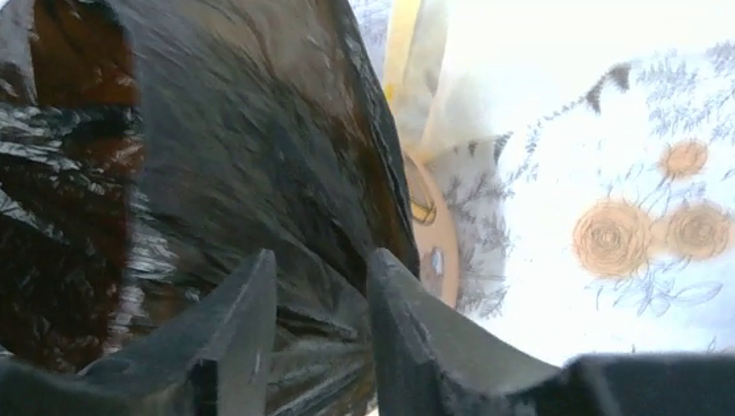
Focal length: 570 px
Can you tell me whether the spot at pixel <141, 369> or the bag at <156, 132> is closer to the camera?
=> spot at pixel <141, 369>
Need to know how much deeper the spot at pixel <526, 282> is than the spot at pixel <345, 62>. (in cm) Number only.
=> 8.7
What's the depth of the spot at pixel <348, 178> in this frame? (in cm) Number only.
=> 24.1
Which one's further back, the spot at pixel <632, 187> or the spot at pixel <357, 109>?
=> spot at pixel <632, 187>
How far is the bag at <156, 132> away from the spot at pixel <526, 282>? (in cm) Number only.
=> 24.8
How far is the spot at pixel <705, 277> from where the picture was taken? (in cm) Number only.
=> 29.8
